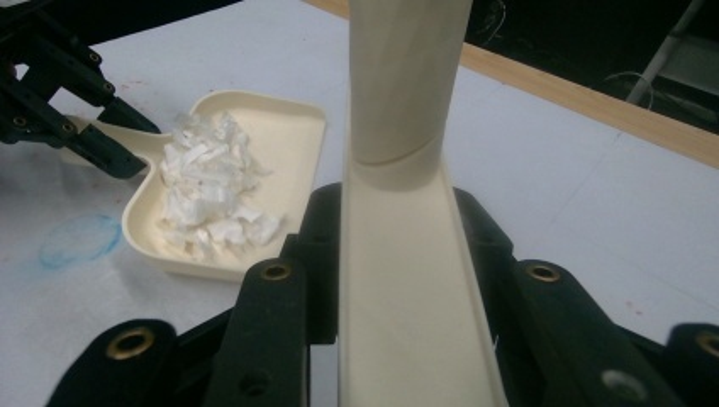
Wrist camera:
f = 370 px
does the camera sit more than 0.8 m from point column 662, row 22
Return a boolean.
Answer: true
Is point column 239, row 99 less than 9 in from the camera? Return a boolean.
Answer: false
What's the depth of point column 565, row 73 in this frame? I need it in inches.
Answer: around 64 in
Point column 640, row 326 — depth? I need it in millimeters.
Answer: around 207 mm
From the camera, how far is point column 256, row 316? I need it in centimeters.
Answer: around 6 cm
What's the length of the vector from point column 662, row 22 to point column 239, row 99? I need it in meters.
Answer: around 1.57 m
